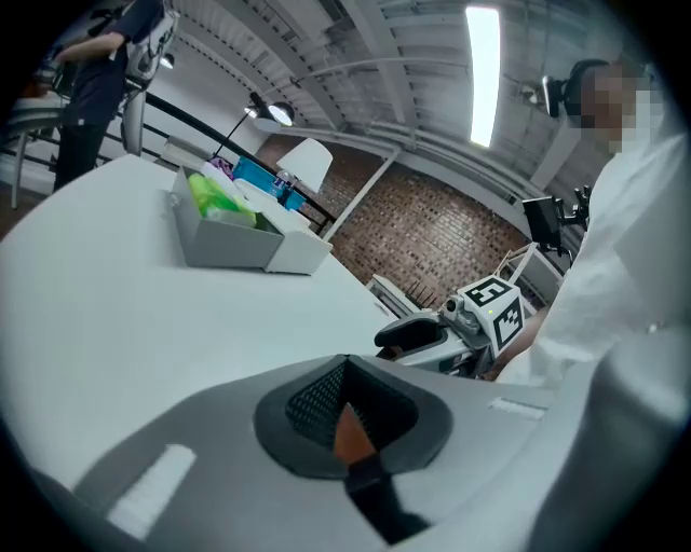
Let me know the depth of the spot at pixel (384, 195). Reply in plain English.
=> Looks like 2.3 m.
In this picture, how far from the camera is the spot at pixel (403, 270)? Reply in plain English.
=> The depth is 2.1 m.
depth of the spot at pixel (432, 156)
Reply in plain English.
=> Approximately 2.0 m.
